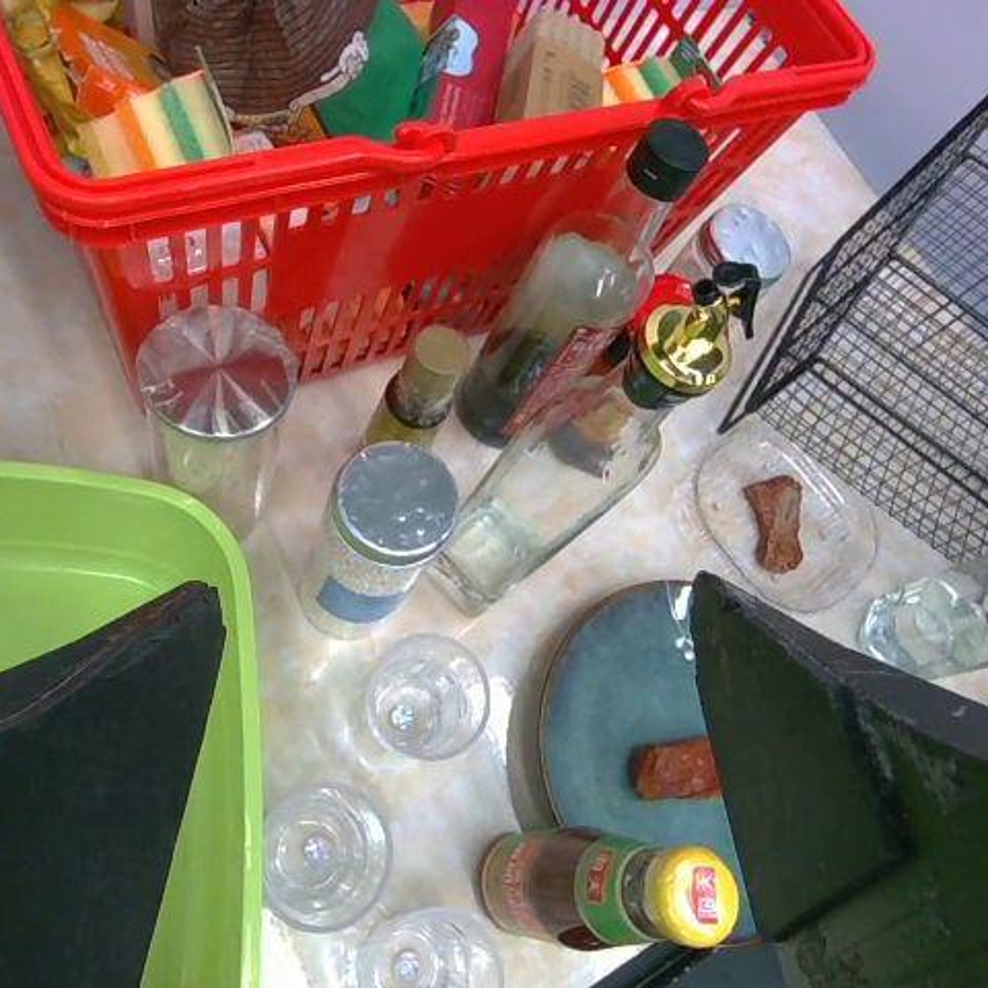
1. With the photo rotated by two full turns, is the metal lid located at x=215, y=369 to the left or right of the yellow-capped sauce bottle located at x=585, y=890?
left
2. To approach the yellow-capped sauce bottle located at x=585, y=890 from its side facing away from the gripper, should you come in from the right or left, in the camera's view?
right
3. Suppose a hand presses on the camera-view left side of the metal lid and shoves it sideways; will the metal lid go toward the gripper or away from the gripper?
toward the gripper
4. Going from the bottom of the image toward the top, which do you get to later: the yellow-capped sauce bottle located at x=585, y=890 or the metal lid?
the metal lid
